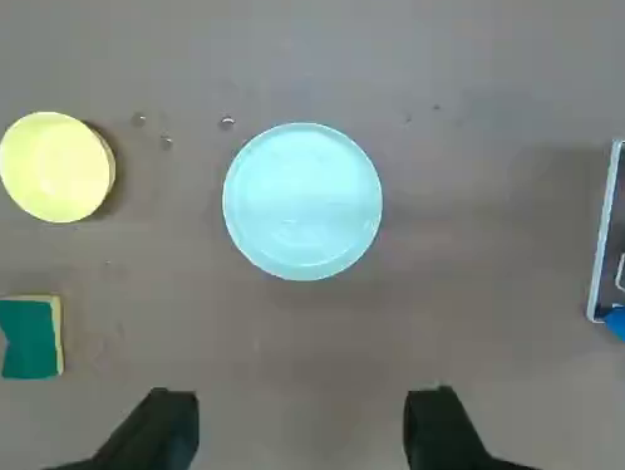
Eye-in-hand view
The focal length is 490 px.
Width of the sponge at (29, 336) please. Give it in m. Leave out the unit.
0.067
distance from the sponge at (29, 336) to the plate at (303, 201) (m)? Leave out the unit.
0.372
